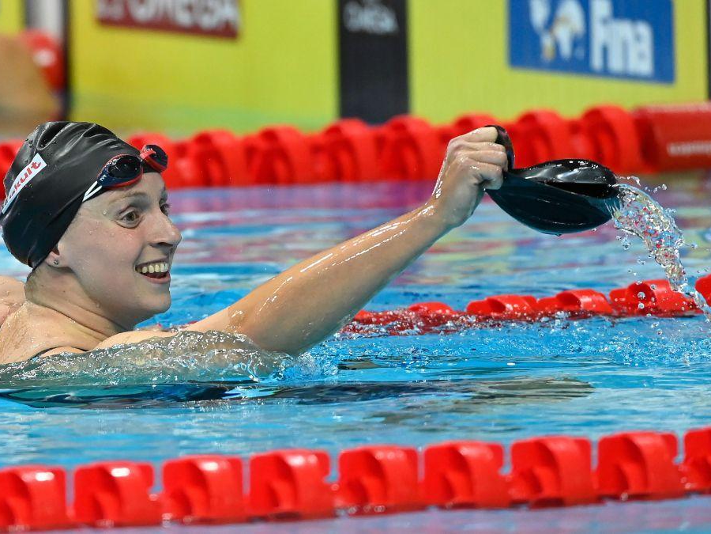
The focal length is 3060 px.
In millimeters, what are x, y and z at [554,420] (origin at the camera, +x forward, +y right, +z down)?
(6381, 414, 320)

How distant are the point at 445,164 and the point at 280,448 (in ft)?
2.80

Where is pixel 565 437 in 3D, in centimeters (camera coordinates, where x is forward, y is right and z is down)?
(591, 41, 33)

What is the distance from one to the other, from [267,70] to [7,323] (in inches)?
632

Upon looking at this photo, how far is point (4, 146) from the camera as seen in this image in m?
16.2

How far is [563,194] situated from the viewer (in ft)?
22.0

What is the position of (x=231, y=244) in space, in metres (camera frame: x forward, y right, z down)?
(12.60, -0.51, -0.09)

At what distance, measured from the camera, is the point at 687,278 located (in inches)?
394

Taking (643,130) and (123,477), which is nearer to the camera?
(123,477)

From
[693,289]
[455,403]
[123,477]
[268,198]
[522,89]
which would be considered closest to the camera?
[123,477]

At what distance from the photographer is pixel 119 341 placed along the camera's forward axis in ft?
22.4

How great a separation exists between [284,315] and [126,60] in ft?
64.5

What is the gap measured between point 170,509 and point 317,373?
69.8 inches

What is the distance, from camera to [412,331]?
8.66 m

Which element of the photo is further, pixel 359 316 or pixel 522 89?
pixel 522 89

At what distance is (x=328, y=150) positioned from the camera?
17031 mm

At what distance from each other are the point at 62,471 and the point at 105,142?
145 cm

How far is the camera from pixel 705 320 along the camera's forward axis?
8.74m

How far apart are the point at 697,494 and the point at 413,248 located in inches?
40.4

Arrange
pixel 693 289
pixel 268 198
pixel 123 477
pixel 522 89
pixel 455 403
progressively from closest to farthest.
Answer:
1. pixel 123 477
2. pixel 455 403
3. pixel 693 289
4. pixel 268 198
5. pixel 522 89

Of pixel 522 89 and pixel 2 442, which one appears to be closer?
pixel 2 442

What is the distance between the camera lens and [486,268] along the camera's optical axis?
11194mm

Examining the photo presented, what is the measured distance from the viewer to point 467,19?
19.4m
